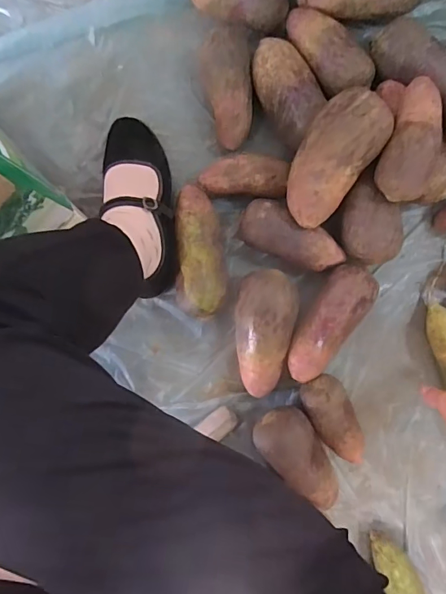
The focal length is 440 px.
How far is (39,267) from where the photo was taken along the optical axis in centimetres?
29.3

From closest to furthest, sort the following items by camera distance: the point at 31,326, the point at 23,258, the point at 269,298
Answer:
1. the point at 31,326
2. the point at 23,258
3. the point at 269,298

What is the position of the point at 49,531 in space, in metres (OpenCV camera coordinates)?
(-0.108, 0.147, 0.275)

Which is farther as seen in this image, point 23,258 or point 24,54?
point 24,54

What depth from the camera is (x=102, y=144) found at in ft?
2.017

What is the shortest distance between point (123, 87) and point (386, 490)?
2.308 ft

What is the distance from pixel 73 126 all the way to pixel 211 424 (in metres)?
0.466

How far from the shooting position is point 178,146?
0.629 m

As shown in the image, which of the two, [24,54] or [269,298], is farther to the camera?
[24,54]

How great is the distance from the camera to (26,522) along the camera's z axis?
0.887 ft

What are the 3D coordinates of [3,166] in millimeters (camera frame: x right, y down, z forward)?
(-179, -106, 358)

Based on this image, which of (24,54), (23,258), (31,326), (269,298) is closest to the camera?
(31,326)

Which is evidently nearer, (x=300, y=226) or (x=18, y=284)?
(x=18, y=284)

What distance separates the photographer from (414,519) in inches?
25.90

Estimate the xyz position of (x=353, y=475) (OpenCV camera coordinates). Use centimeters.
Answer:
(19.3, 26.4, 65.1)

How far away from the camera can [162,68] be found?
2.068 feet

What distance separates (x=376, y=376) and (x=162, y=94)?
0.515 m

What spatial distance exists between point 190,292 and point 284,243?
138mm

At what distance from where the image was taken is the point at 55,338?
0.270 meters

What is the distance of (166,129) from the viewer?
24.67 inches

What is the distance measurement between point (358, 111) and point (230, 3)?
0.780ft

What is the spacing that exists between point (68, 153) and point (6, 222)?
260mm

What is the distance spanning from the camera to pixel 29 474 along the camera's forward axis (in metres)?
0.273
